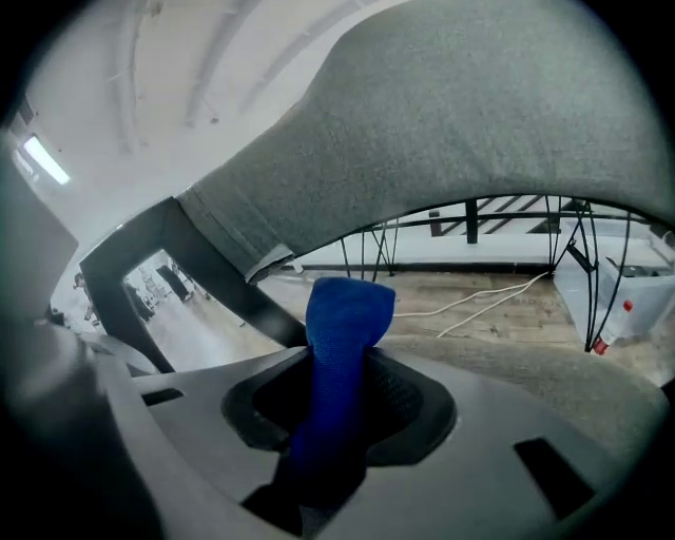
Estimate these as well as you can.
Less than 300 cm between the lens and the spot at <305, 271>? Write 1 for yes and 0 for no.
1
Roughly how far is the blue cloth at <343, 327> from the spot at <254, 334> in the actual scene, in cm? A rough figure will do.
109 cm.
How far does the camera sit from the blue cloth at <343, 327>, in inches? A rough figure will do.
4 in.
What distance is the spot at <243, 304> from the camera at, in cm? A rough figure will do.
14 cm.
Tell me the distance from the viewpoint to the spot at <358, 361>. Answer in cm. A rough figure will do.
9 cm.
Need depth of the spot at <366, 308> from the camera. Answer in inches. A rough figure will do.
5 in.
